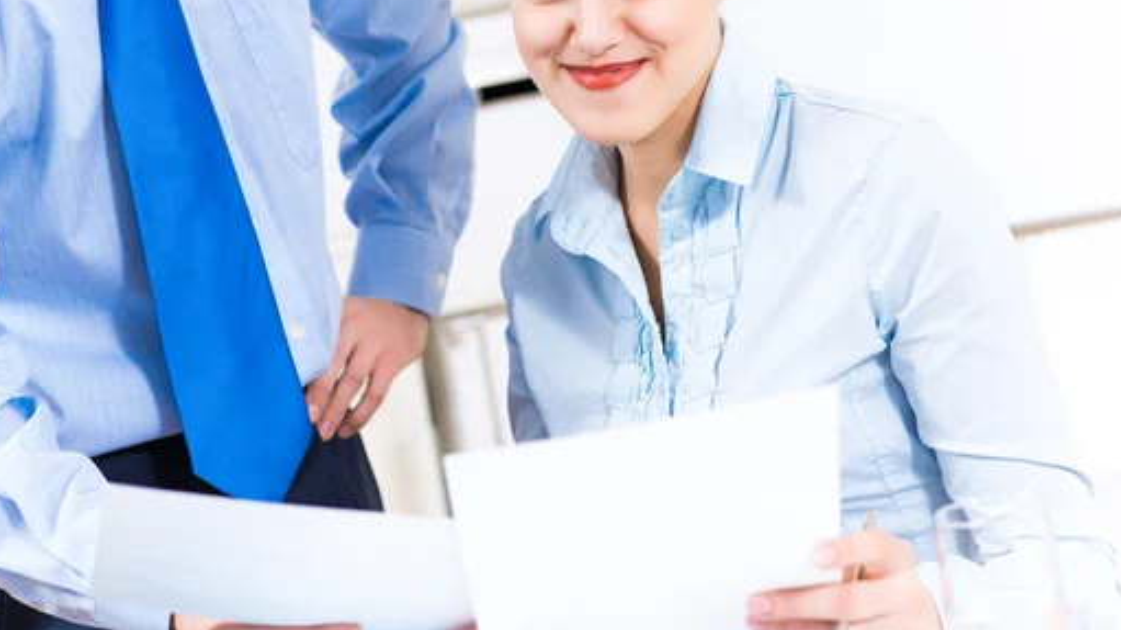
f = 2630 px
How much farther off is the shirt cuff located at (x=402, y=266) than the white paper held in hand located at (x=281, y=565)?
(A) 0.61 m
(B) 0.26 m
(C) 0.40 m
Answer: A
Distance of the shirt collar located at (x=707, y=152) from the lens?
(A) 0.94 m
(B) 0.51 m
(C) 0.27 m
(D) 1.76 m
Answer: D
What is the depth value of the light blue dress shirt located at (x=814, y=310)?
(A) 3.62 m
(B) 1.73 m
Answer: B
Where along the depth axis is the point at (x=964, y=336), counting from the camera?
(A) 1.68 m
(B) 0.98 m
Answer: A
Distance, the shirt collar located at (x=707, y=152) to the point at (x=964, y=336)?
(A) 0.21 m
(B) 0.96 m
(C) 0.45 m
(D) 0.10 m
Answer: A
Report the depth value at the point at (x=60, y=27).
(A) 1.68 m
(B) 3.10 m
Answer: A
How far away does the point at (x=578, y=198) sit from the point where this was shot?
(A) 1.84 m
(B) 5.53 m
(C) 2.65 m
(D) 3.83 m
Answer: A
